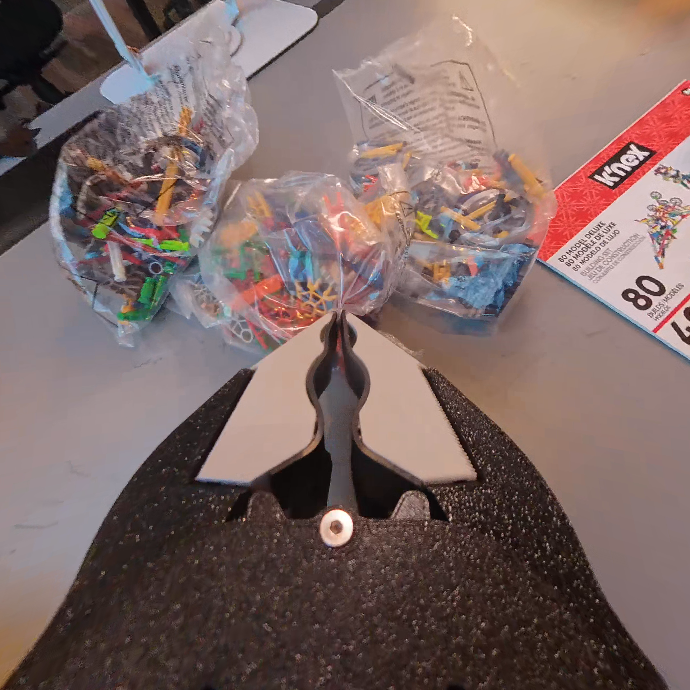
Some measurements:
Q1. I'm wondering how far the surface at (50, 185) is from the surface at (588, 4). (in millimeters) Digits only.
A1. 528

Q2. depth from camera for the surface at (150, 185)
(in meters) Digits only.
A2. 0.180

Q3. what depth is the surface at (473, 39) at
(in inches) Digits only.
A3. 4.9

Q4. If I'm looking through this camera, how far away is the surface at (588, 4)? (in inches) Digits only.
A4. 10.2

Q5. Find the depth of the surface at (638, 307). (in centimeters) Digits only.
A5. 15.8

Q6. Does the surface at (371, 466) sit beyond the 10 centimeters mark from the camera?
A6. nope

